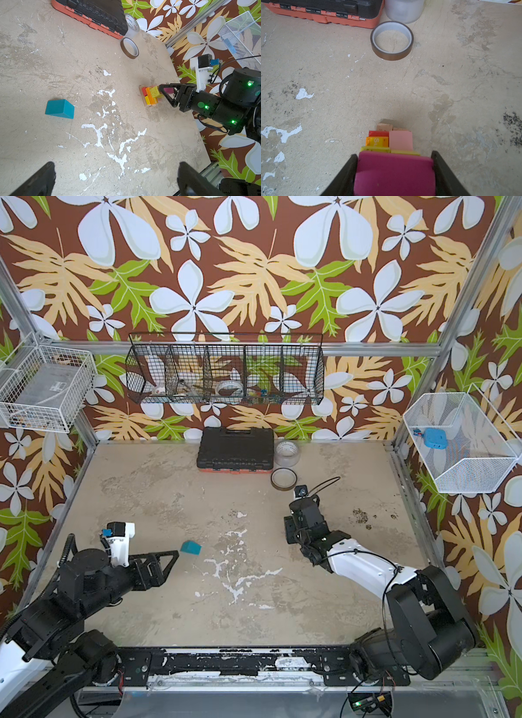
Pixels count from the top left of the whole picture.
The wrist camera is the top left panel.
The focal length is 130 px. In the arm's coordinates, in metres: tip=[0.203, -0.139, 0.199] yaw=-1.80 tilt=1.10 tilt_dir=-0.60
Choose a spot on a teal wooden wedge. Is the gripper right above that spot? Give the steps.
Teal wooden wedge: at (59, 108)
Spot straight below the gripper: (53, 174)
Gap right in the picture ≈ -0.020 m (as if seen from straight overhead; perspective puts the point's pixel right of the landing spot)
Gap up in the picture ≈ 0.108 m
Picture right, in the arm's axes = (cos(yaw), sin(yaw)) = (cos(-1.80), sin(-1.80)) = (-0.227, -0.974)
Picture up, in the arm's axes = (-sin(yaw), cos(yaw)) = (0.974, -0.227)
Move = gap right × picture right + gap up × picture up = -0.020 × (-0.227, -0.974) + 0.108 × (0.974, -0.227) = (0.110, -0.005) m
Target = tip + move = (0.203, -0.139) + (0.110, -0.005) = (0.313, -0.144) m
Length of the move = √(0.110² + (-0.005)²) = 0.110 m
Lined up (within 0.02 m)? 0.110 ≥ 0.02, so no
